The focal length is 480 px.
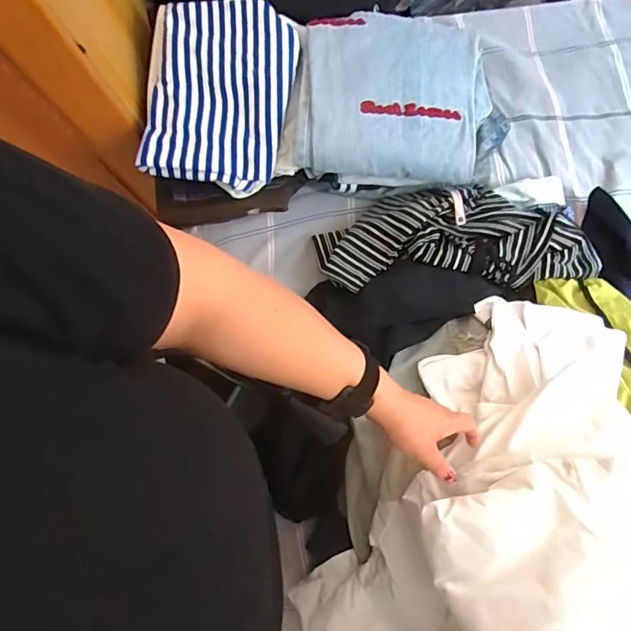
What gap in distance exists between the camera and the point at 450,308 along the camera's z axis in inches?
26.93

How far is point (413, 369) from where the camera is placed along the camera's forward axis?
628 mm

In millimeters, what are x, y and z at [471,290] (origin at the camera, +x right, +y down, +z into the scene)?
(235, -37, 697)

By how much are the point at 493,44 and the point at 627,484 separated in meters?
0.794

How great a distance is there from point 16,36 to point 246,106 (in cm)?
27.7

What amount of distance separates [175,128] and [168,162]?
60 millimetres

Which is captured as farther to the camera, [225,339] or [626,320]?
[626,320]

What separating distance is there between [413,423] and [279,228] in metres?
0.493

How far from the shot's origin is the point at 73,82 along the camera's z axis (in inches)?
26.74

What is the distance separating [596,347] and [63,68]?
2.544ft

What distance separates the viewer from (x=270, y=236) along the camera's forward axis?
0.831 m

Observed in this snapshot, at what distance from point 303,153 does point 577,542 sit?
0.599 metres

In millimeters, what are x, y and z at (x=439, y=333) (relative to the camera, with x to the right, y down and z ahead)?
(179, 26, 665)

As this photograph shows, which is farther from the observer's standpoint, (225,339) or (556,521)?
(556,521)

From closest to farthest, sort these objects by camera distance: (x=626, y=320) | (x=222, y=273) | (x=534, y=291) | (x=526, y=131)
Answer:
(x=222, y=273) < (x=626, y=320) < (x=534, y=291) < (x=526, y=131)

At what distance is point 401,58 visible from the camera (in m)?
0.731

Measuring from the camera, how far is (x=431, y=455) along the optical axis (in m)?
0.462

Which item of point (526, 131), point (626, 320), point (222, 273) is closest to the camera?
point (222, 273)

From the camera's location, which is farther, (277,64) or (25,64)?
(277,64)

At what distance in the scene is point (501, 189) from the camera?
0.798m

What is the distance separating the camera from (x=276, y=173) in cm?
76.2

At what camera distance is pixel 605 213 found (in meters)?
0.742

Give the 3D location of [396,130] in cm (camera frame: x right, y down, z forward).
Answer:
(12.3, -27.5, 71.6)
